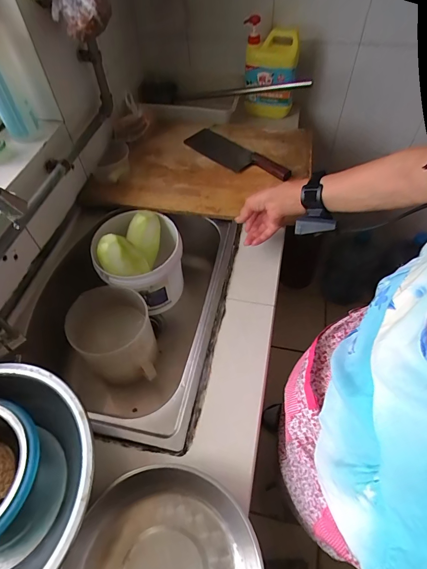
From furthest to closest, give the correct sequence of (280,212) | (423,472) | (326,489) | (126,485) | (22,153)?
(22,153) > (280,212) > (126,485) > (326,489) > (423,472)

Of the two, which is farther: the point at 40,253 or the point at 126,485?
the point at 40,253

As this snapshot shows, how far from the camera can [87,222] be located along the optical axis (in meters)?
0.831

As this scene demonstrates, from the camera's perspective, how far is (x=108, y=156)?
92.8cm

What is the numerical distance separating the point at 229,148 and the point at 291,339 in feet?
3.122

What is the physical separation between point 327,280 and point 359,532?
139.5 cm

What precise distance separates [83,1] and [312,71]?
0.653 metres

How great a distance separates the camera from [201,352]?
59.9cm

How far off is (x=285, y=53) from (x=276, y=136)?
20.4 cm

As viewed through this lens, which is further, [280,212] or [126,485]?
[280,212]

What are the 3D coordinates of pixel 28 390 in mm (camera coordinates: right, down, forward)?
(-294, 169, 541)

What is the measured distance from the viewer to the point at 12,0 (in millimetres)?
556

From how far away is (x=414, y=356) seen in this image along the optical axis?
0.237m

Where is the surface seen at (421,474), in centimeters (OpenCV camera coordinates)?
(12.4, 11.4, 20.4)

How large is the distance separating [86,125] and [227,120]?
40.3cm

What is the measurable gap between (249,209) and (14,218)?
0.395 metres

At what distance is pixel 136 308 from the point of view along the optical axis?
782 millimetres

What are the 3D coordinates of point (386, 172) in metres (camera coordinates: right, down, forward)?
(0.236, -0.153, 0.465)

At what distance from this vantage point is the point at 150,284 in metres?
0.759

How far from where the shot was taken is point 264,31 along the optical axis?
92.4 centimetres

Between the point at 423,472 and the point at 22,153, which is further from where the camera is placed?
the point at 22,153

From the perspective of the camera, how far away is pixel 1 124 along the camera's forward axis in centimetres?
69.8

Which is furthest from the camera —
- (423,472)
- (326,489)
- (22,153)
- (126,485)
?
(22,153)
